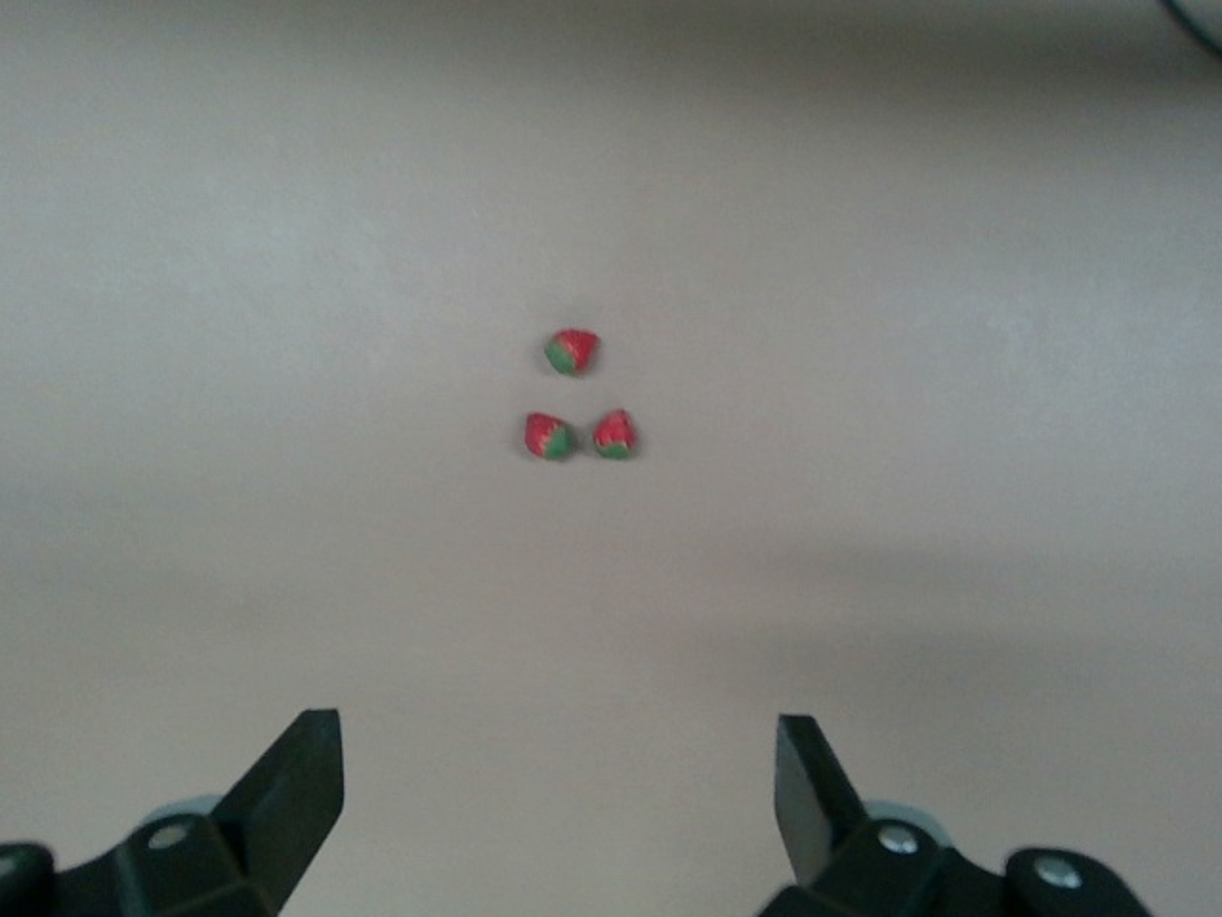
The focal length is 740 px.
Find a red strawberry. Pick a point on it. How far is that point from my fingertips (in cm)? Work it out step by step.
Where the fingertips would meet: at (567, 730), depth ≈ 16.4 cm
Red strawberry: at (569, 348), depth ≈ 54.0 cm
Ahead = object depth − fingertip depth = 54.0 − 16.4 = 37.6 cm
Right of the fingertips ≈ -2.3 cm
Down from the fingertips ≈ -14.2 cm
Straight-line distance = √(ahead² + right² + down²) = √(37.6² + (-2.3)² + (-14.2)²) = 40.3 cm
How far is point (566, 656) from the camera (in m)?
0.581
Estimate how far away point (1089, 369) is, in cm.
55.3
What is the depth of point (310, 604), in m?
0.576
